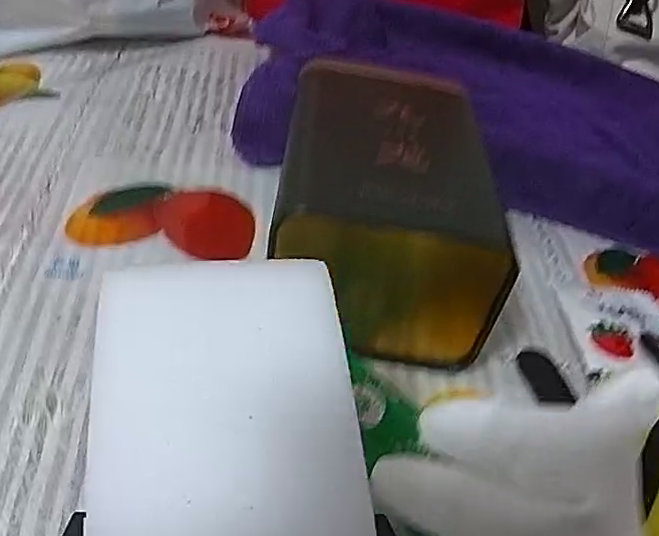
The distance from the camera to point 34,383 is 7.5 in.
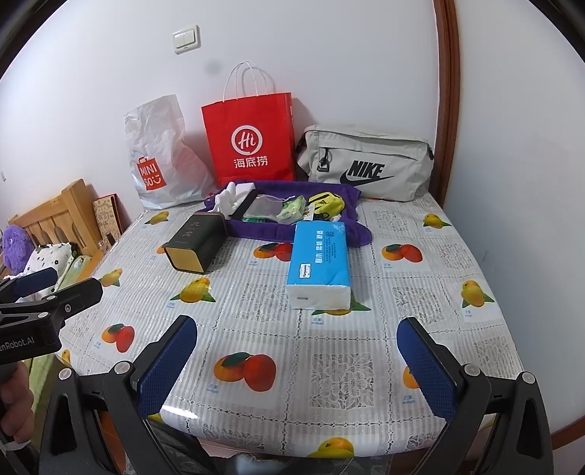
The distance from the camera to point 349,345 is 11.2 in.
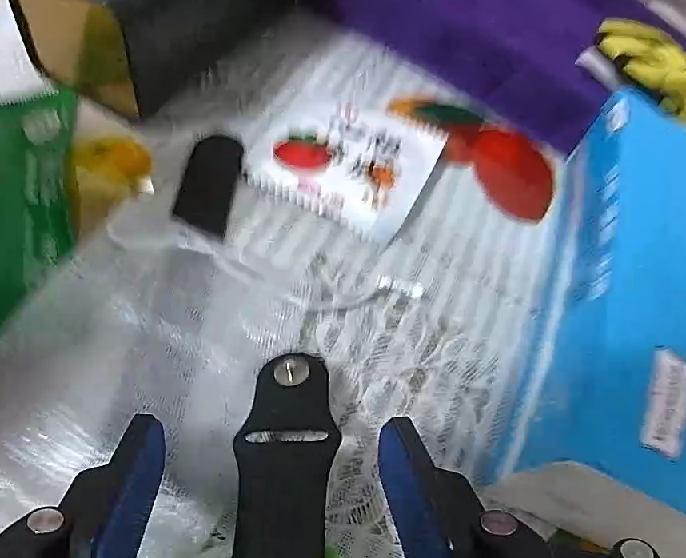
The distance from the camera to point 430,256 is 7.0 in.
